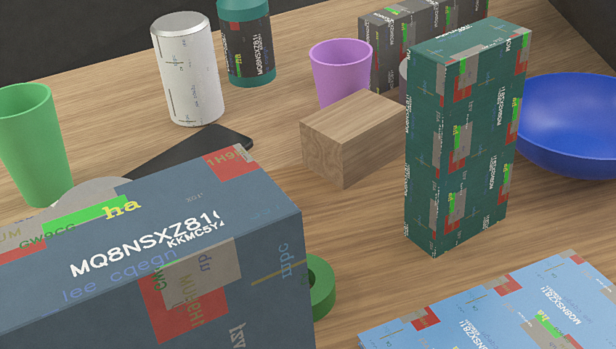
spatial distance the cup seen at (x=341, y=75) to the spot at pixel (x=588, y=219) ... 28.0 cm
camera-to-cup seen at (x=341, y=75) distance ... 65.8 cm
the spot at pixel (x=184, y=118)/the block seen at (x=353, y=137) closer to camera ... The block seen at (x=353, y=137)
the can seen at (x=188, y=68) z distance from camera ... 69.1 cm
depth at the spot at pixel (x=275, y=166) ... 66.3 cm
